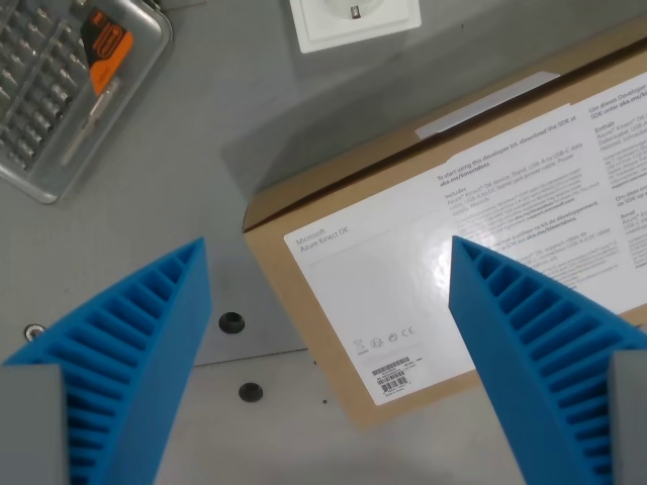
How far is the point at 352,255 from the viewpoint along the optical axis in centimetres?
33.9

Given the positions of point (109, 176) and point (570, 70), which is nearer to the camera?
point (570, 70)

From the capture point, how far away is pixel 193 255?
13.8 cm

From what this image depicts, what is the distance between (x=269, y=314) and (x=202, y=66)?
0.560ft

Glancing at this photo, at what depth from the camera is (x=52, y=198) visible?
1.203 ft

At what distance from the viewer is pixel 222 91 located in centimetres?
36.2

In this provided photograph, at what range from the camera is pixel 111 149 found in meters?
0.375

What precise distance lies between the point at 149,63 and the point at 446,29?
0.547ft

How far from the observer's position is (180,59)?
353 mm

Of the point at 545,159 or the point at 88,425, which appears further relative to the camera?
the point at 545,159

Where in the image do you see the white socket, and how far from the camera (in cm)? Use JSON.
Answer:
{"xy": [354, 20], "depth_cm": 29.9}

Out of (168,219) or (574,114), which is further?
(168,219)

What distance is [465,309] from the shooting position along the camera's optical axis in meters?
0.145

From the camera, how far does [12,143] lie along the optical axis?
352 millimetres

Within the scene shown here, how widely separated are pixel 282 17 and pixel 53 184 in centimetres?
16.6

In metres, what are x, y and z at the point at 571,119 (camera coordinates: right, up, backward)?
(0.123, 0.065, -0.310)

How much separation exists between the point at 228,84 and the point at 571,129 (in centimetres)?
19.1

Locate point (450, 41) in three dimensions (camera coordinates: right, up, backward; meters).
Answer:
(0.071, 0.118, -0.352)

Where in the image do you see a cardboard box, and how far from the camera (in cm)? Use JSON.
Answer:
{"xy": [412, 265], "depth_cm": 34.2}

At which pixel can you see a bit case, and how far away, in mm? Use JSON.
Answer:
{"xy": [66, 87], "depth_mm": 340}
